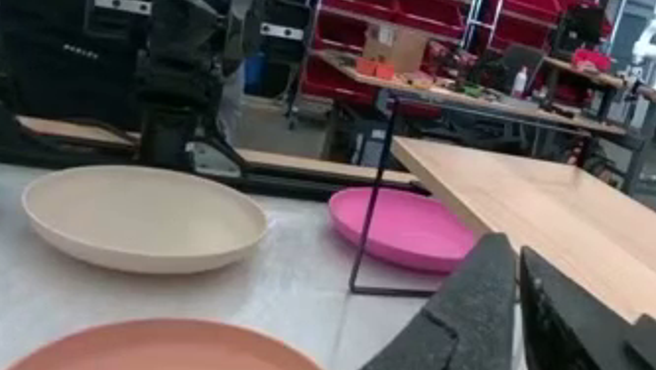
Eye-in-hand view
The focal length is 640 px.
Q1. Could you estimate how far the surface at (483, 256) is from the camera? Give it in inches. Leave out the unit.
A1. 3.7

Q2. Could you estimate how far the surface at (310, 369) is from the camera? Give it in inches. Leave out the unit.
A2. 16.7

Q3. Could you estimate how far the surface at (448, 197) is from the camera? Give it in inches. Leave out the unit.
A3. 16.5

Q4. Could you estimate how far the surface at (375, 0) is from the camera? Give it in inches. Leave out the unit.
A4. 167.5

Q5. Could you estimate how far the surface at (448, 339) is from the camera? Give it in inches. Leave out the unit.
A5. 2.7

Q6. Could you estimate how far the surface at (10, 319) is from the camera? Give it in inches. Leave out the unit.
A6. 17.8

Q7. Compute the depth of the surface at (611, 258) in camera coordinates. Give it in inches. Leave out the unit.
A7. 13.6

